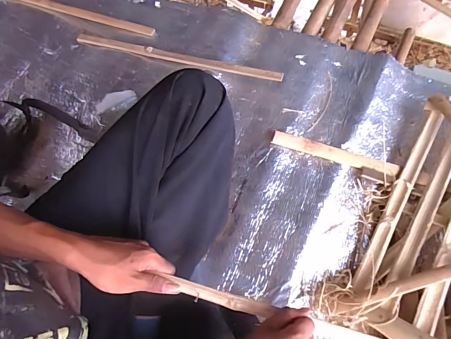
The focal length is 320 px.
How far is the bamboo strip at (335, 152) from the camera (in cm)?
63.6
